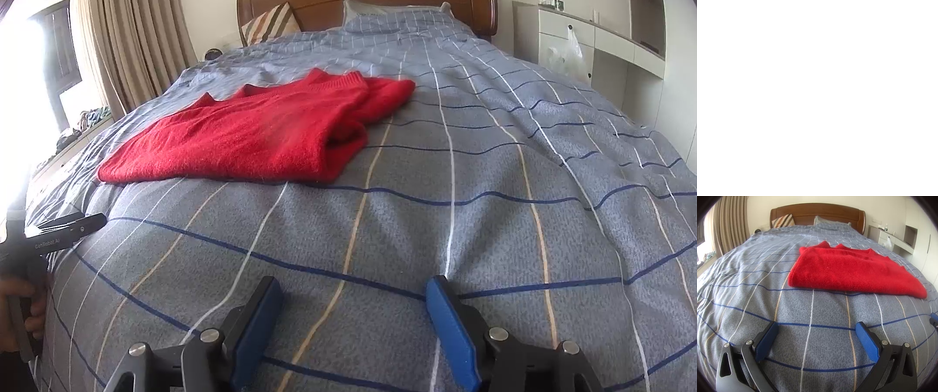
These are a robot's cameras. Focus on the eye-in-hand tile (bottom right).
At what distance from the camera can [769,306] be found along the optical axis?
106 mm

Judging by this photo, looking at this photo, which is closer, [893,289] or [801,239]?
[893,289]

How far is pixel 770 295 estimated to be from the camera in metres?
0.121

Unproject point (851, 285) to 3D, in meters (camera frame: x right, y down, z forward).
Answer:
(0.051, -0.015, 0.126)

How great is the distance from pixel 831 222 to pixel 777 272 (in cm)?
156.8

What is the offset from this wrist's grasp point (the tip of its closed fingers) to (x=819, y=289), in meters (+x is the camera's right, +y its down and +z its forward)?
(0.005, -0.044, 0.003)

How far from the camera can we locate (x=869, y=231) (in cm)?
134.5

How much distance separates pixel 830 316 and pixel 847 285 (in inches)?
2.09

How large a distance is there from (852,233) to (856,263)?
112.3 centimetres

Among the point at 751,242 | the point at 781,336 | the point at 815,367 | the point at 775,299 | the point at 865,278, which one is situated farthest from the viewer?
the point at 751,242

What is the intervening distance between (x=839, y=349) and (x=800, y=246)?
1.154 feet

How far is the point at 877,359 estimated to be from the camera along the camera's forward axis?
0.047 metres

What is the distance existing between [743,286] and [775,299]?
0.272 ft

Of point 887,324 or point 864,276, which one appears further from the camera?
point 864,276

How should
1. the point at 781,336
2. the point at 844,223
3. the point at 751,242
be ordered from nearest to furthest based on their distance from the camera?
the point at 781,336
the point at 751,242
the point at 844,223

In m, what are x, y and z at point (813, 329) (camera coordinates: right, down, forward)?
(-0.002, 0.033, 0.088)

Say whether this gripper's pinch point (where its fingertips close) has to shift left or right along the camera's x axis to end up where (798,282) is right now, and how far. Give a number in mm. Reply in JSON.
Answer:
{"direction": "left", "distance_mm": 24}

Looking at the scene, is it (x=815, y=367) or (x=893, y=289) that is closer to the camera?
(x=815, y=367)

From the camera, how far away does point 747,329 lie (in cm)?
7.9

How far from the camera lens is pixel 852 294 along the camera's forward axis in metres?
0.127

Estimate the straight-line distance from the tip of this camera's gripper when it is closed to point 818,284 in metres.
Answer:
0.050

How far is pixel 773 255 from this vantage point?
24.5 centimetres

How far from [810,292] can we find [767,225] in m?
2.139

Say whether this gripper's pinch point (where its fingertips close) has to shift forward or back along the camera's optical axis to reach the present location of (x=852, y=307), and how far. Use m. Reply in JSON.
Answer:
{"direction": "back", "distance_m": 0.021}

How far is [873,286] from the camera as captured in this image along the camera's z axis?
125mm

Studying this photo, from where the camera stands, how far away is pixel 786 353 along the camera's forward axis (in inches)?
2.73

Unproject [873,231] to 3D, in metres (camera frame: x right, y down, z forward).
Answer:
(1.112, -1.238, 1.211)
